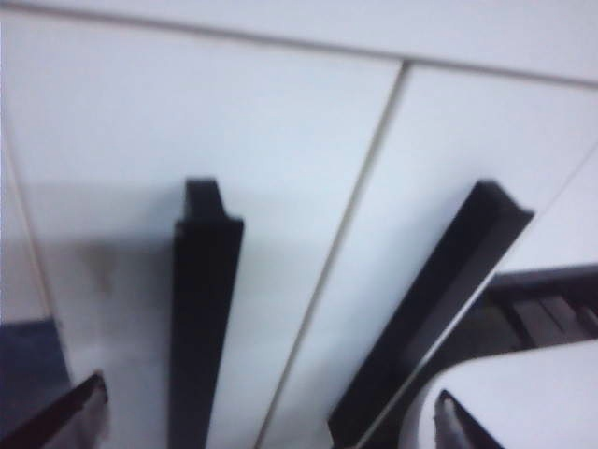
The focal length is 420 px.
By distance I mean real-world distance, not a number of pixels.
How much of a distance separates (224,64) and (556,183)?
119 millimetres

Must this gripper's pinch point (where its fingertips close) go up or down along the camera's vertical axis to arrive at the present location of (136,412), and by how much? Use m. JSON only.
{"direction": "down", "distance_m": 0.032}

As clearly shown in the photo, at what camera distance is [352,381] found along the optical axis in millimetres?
189

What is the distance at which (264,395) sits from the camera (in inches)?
7.32

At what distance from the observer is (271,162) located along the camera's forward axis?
103mm

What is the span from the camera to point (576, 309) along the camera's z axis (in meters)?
0.221

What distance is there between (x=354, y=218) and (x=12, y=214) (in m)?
0.085

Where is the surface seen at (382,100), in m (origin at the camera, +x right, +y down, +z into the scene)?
(0.018, -0.030, 0.101)

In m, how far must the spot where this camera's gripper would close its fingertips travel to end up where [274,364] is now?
0.078

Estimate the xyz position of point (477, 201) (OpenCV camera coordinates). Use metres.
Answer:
(0.049, -0.007, 0.121)

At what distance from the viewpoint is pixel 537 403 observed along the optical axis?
0.173 m

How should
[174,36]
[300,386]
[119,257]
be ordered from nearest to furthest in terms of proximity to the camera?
1. [174,36]
2. [119,257]
3. [300,386]

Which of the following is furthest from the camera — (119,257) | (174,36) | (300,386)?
(300,386)

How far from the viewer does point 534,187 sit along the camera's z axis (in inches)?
5.61

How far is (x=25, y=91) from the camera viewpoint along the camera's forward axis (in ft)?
0.253

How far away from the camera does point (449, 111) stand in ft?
0.357

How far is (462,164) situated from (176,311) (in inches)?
3.49

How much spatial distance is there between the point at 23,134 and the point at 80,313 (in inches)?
2.20

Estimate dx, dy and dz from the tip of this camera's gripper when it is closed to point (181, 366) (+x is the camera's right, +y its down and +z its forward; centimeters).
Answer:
(-2.6, 0.2, 2.7)

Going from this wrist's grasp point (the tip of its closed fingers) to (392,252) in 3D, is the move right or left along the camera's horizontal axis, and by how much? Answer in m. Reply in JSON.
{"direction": "right", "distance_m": 0.038}

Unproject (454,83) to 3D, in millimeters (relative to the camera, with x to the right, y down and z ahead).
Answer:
(36, -35, 104)

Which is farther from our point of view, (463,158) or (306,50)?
(463,158)

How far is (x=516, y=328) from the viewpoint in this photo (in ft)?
0.662

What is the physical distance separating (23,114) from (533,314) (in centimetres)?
22.0

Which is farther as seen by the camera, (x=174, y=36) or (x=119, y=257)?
(x=119, y=257)
